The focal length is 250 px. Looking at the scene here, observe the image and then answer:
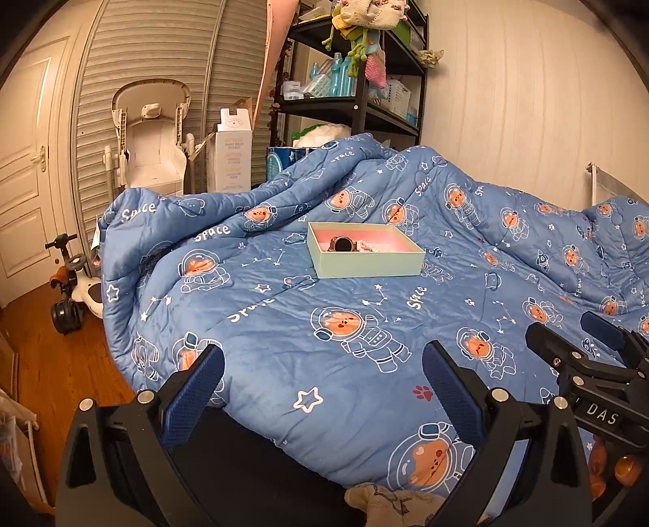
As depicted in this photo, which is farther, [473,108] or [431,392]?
[473,108]

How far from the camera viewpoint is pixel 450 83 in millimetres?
1065

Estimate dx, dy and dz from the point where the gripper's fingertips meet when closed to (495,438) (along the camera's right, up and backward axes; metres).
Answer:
(0.046, -0.010, 0.087)

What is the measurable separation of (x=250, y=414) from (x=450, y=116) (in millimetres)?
1698

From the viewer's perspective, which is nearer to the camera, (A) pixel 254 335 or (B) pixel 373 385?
(B) pixel 373 385

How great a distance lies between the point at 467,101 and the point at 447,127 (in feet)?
0.784

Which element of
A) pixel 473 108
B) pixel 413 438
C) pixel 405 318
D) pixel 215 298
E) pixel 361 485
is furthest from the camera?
pixel 473 108

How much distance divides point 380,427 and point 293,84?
124.5cm

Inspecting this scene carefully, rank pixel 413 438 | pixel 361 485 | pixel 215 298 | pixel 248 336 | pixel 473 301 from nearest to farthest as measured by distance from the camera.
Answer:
1. pixel 361 485
2. pixel 413 438
3. pixel 248 336
4. pixel 215 298
5. pixel 473 301

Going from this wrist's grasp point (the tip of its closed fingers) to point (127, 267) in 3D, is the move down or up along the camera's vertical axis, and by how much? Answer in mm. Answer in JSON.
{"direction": "up", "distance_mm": 44}

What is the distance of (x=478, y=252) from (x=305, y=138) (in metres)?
0.771

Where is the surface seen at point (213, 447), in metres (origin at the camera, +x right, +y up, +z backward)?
(-0.099, -0.156, -0.166)

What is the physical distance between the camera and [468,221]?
0.598 m

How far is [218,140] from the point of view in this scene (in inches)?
24.10

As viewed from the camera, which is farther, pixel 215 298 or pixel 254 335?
pixel 215 298

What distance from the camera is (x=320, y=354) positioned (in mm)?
252

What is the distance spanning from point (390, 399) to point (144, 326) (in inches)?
13.15

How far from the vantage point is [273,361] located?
9.22 inches

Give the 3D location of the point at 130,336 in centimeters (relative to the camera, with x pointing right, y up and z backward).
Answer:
(-31.3, -10.2, -30.4)

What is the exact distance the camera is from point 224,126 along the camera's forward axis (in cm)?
60.6

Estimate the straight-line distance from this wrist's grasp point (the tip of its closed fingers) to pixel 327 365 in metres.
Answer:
0.122

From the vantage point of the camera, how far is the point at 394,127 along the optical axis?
1.129 meters

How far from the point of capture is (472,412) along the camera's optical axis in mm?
61

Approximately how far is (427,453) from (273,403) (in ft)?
0.473

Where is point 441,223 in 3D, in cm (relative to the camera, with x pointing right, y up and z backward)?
(31.6, 13.2, -61.0)

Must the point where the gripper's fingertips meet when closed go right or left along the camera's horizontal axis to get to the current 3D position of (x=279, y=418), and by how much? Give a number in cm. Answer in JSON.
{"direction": "left", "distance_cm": 3.9}

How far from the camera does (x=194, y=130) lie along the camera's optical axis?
122.9cm
